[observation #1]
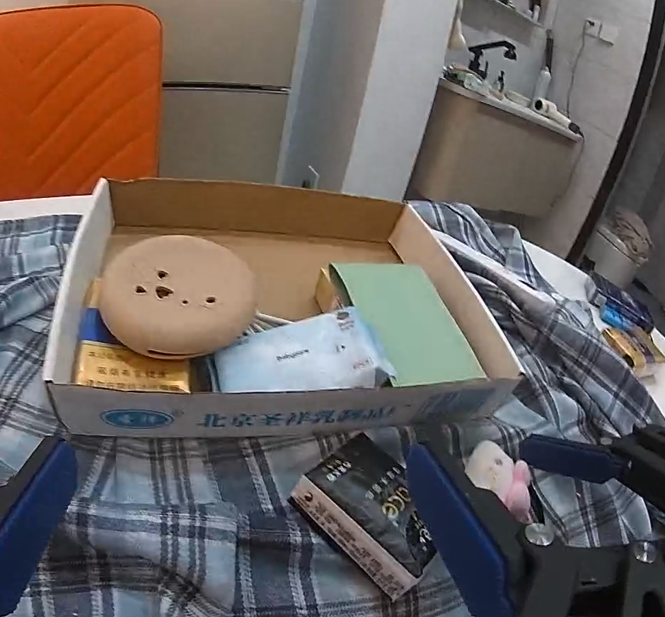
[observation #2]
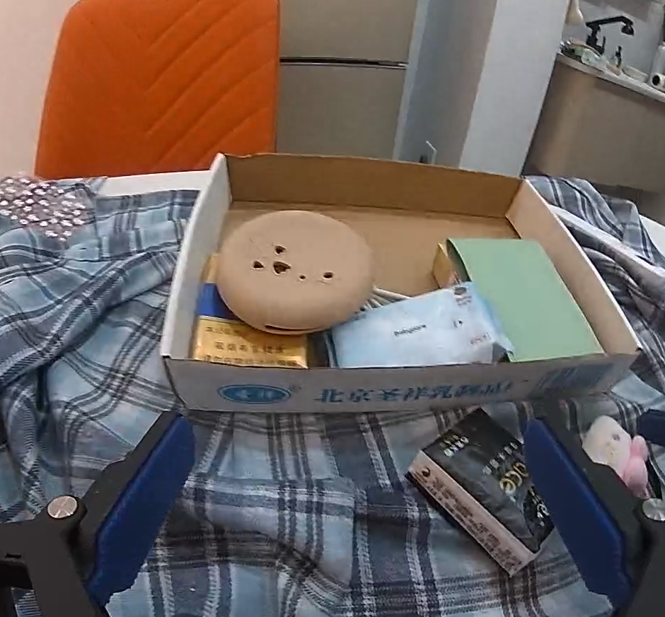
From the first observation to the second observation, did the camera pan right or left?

left

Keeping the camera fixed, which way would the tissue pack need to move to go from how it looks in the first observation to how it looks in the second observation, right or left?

right

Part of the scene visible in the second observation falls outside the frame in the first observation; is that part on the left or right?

left

